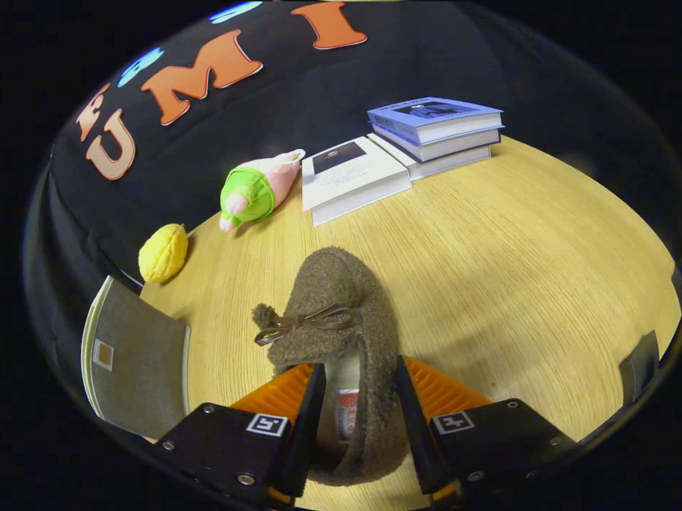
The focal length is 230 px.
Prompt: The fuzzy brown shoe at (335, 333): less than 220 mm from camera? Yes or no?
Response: Yes

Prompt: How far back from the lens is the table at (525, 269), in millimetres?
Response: About 171 mm from the camera.

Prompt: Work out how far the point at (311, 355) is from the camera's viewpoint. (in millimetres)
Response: Roughly 136 mm.

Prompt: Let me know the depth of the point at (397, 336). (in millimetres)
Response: That's 186 mm.

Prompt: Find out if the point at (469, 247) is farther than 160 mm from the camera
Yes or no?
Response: Yes

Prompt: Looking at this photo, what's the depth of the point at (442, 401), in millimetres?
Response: It's 78 mm away.

